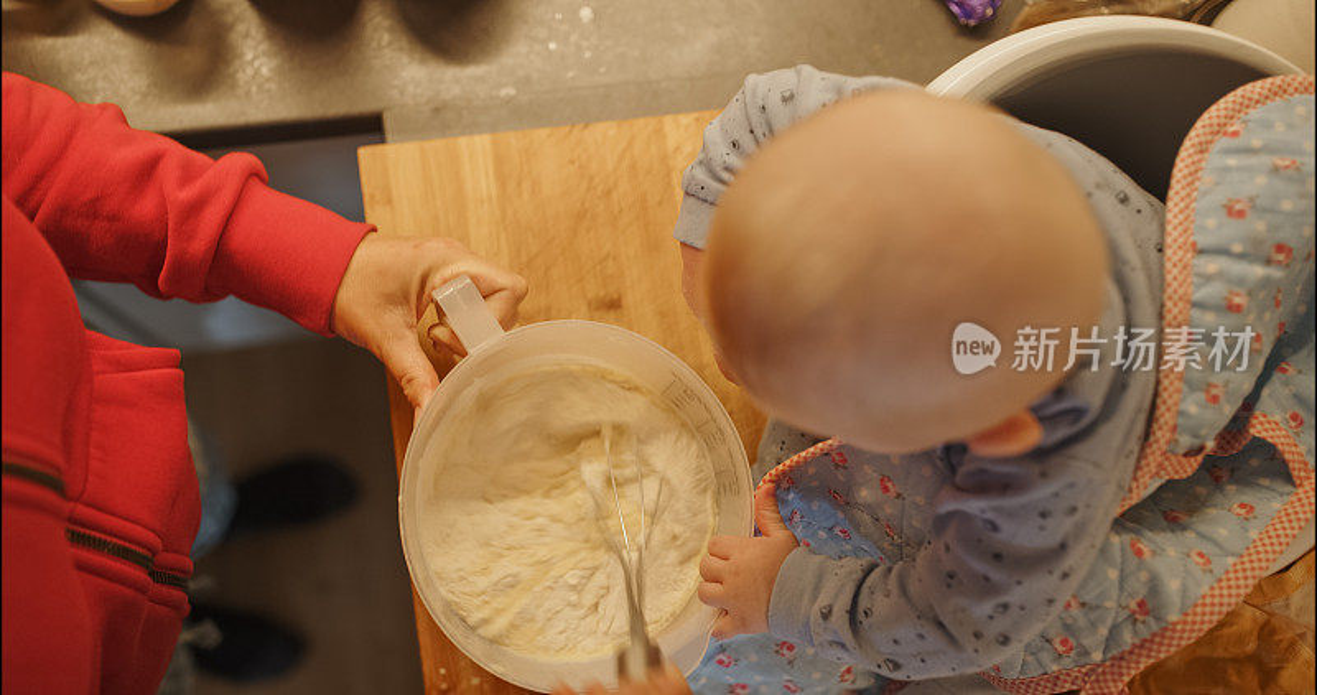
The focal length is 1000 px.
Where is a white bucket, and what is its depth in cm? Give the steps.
Pixel: (1115, 83)
Opposite edges: (930, 83), (1299, 69)
Span in pixels = √((1299 − 930)² + (83 − 69)²) = 369 px
Physical span ≈ 21.9 cm
Depth = focal length × physical span ÷ span in pixels = 1000 × 21.9 ÷ 369 = 59.3 cm
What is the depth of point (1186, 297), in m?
0.531
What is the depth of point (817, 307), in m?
0.439
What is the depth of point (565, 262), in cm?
73.6
